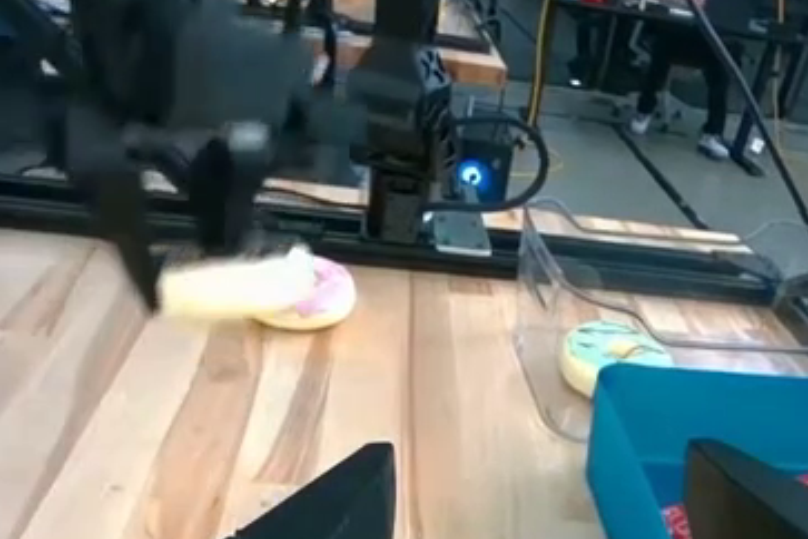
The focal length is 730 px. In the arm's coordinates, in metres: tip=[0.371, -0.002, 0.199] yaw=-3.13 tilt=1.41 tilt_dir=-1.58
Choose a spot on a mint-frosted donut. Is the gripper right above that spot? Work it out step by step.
Mint-frosted donut: at (604, 341)
Going straight down, the gripper lands: below the picture
Gap right in the picture ≈ 0.092 m
Gap up in the picture ≈ 0.374 m
Picture right, in the arm's axes = (cos(yaw), sin(yaw)) = (cos(-3.13), sin(-3.13)) = (-1.000, -0.012)
Picture up, in the arm's axes = (-sin(yaw), cos(yaw)) = (0.012, -1.000)
Move = gap right · picture right + gap up · picture up = 0.092 · (-1.000, -0.012) + 0.374 · (0.012, -1.000) = (-0.088, -0.375) m
Goal = tip + move = (0.371, -0.002) + (-0.088, -0.375) = (0.283, -0.377) m
Length of the move = √((-0.088)² + (-0.375)²) = 0.385 m
Lined up (within 0.02 m)? 0.385 ≥ 0.02, so no
